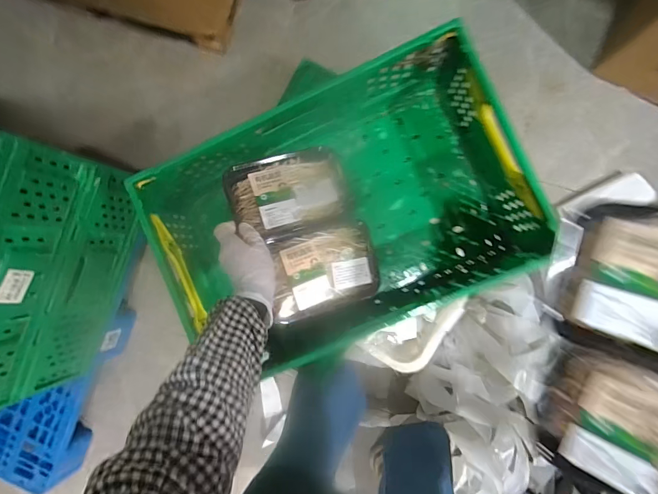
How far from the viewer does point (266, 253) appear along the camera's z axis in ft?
1.636

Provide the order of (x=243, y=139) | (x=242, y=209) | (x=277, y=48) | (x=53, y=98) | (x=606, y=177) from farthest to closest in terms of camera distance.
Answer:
1. (x=53, y=98)
2. (x=277, y=48)
3. (x=606, y=177)
4. (x=243, y=139)
5. (x=242, y=209)

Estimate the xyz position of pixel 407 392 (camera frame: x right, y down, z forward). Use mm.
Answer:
(244, 451, 1179)

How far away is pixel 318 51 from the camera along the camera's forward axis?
4.049 ft

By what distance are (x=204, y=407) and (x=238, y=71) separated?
3.813ft

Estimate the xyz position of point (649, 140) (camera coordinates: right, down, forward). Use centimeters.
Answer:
(94.6, -31.5, 111.8)

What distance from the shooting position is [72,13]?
1295 millimetres

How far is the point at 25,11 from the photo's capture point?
1365 mm

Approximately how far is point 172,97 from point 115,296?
2.165ft

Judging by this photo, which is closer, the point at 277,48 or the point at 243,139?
the point at 243,139

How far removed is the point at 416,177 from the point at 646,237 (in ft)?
1.736

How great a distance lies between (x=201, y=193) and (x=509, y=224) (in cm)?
63.6

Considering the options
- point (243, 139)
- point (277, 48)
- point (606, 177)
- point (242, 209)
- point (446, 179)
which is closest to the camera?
point (242, 209)

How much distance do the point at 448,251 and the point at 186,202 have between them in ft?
1.813

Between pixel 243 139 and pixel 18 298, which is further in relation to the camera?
pixel 18 298

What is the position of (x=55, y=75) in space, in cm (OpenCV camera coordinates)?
(-100.2, -62.7, 138.9)

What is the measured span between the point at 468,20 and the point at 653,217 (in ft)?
3.563

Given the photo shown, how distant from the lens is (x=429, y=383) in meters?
1.122

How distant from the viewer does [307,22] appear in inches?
48.05

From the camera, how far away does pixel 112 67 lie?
131.9 cm

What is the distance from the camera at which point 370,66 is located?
636mm

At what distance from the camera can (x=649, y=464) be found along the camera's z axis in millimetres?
299

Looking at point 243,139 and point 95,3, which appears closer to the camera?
point 243,139
